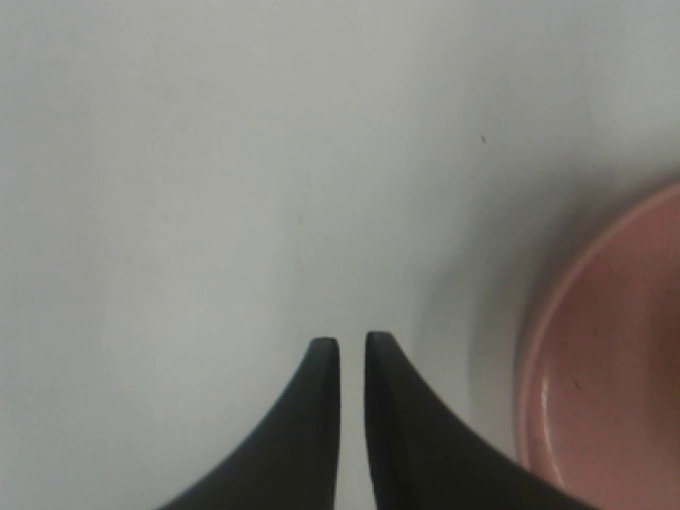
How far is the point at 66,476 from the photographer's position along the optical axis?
22.1 centimetres

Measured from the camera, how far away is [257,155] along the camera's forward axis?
222mm

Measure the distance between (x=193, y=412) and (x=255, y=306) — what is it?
5.1cm

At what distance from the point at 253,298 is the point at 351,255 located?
0.146 feet

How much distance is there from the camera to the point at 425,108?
224 millimetres

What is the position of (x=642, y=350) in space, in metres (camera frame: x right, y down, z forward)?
(0.126, 0.048, 0.225)

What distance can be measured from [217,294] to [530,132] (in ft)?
0.49

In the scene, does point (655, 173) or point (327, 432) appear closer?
point (327, 432)

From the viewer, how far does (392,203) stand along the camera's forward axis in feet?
0.73

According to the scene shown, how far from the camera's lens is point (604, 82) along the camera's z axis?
0.23 m

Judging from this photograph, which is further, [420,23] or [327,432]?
[420,23]

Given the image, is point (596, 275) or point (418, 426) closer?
point (418, 426)

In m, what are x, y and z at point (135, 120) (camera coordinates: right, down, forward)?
(-0.084, -0.047, 0.220)

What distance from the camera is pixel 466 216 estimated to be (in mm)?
225

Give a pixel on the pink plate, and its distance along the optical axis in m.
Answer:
(611,360), 0.225 m

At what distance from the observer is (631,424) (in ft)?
0.74

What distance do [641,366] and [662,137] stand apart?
0.318 ft

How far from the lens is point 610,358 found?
8.85 inches
